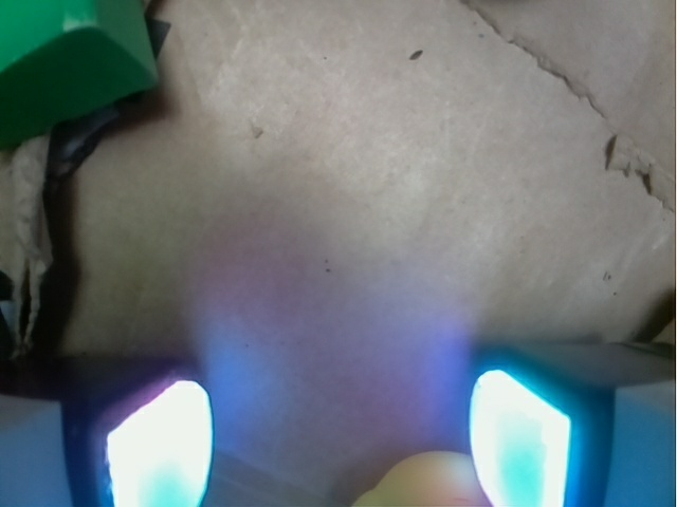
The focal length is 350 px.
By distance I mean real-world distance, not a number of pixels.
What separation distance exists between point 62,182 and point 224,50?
3.6 cm

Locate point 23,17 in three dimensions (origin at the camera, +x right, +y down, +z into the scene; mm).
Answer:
(-32, -26, 32)

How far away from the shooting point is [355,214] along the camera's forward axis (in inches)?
2.37

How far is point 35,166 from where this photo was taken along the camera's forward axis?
4.9cm

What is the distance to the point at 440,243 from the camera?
0.061 meters

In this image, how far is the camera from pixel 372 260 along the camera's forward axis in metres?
0.061

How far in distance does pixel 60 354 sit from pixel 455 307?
0.242 ft

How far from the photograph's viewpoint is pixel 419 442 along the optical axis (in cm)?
6.7

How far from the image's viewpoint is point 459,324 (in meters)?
0.063

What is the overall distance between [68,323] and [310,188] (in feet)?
0.167

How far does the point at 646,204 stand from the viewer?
60mm

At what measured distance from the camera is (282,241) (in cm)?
6.1

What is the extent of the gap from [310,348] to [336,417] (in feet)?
0.049

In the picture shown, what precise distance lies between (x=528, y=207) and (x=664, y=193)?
29 millimetres

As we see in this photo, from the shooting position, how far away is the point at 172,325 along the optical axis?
0.062 metres

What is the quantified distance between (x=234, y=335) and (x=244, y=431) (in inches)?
0.77

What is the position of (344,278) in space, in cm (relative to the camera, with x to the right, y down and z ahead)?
(0.4, 0.4, 6.2)

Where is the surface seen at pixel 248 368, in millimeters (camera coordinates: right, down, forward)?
(-14, 20, 64)
